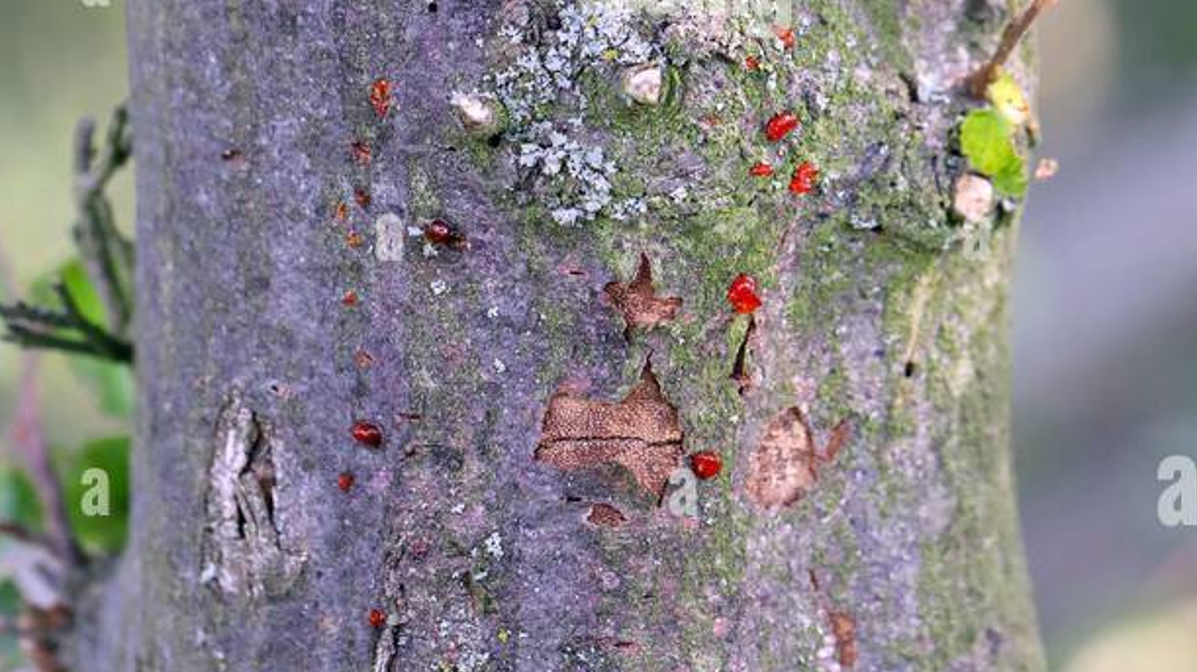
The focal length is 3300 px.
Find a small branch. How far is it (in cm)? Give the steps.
Position in the image: (100, 216)
Edge pixels: (87, 116), (116, 330)
Apparent size = √((116 − 87)² + (330 − 116)²) = 216 px
Real size ≈ 2.8 cm
Depth = focal length × real size / apparent size = 3300 × 2.8 / 216 = 42.8 cm
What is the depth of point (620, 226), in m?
0.34
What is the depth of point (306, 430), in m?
0.35
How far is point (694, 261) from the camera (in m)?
0.34
